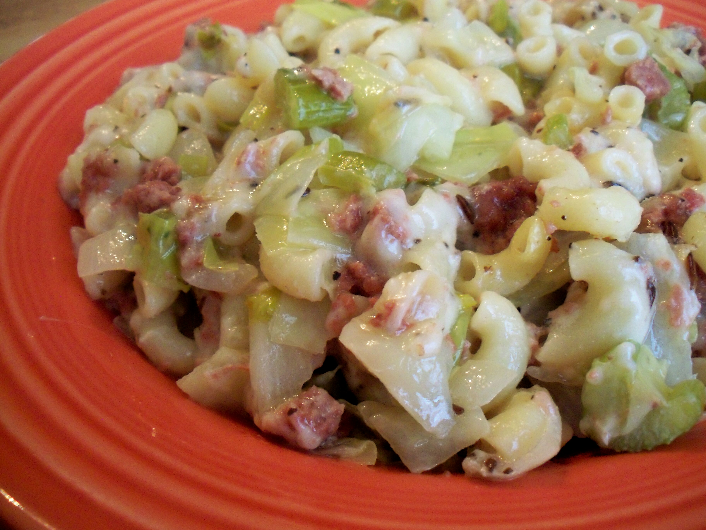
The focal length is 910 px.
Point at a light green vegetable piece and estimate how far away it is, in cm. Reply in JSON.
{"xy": [473, 153], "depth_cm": 22.2}
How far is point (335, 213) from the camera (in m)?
0.204
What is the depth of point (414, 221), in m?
0.201
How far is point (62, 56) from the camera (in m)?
0.272
